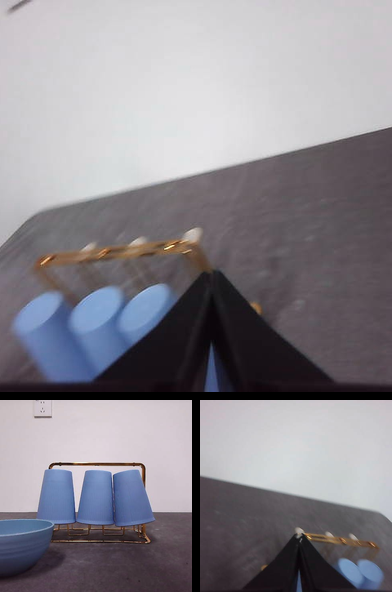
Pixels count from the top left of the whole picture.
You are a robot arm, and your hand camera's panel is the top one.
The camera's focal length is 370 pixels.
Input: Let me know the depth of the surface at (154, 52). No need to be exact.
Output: It's 28 in away.
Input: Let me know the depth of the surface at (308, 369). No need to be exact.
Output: It's 3 in away.
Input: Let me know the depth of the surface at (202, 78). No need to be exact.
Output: It's 28 in away.
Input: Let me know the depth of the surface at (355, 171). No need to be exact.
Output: It's 21 in away.
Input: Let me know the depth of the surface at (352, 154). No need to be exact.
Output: It's 23 in away.
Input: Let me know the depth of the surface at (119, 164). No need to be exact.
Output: It's 34 in away.
